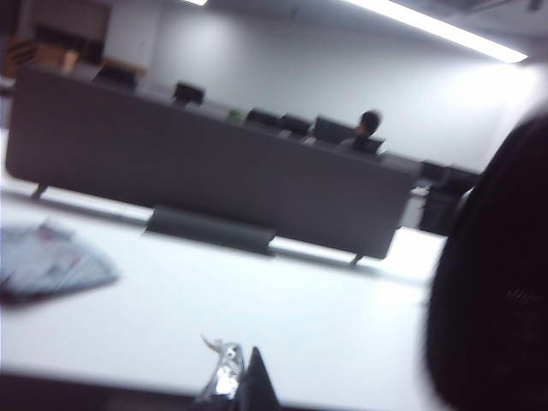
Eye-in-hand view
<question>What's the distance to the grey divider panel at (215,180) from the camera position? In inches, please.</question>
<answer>47.7 inches</answer>
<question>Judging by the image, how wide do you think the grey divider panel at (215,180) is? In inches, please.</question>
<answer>11.6 inches</answer>
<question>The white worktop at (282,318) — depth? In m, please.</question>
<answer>0.832 metres</answer>
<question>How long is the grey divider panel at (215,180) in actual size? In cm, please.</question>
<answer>123.2 centimetres</answer>
